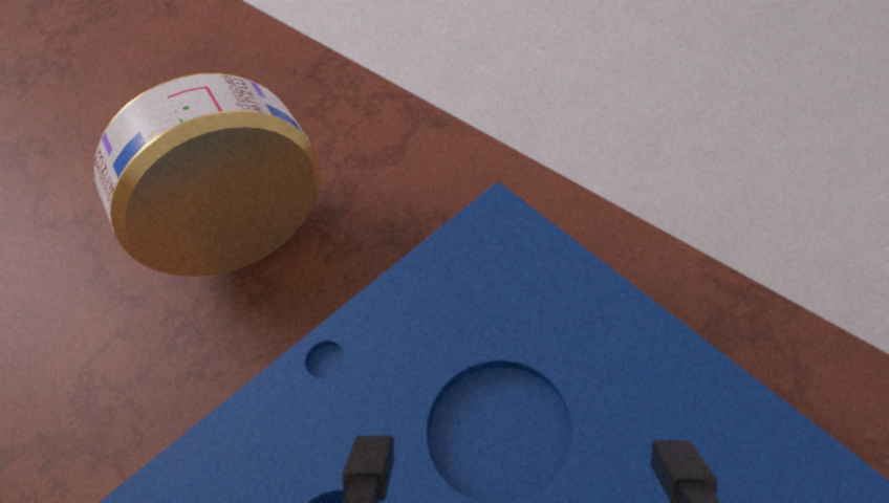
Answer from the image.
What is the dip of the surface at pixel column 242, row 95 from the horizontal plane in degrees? 40°
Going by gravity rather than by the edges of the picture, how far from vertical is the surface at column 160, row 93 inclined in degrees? 89°
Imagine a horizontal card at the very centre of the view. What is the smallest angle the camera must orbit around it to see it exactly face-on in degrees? 34°
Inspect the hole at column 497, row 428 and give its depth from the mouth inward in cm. 0.5 centimeters
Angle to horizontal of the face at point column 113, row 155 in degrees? 34°
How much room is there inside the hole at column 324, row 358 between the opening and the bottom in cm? 0.3 centimeters
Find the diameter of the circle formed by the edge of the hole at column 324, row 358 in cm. 1.3 centimeters
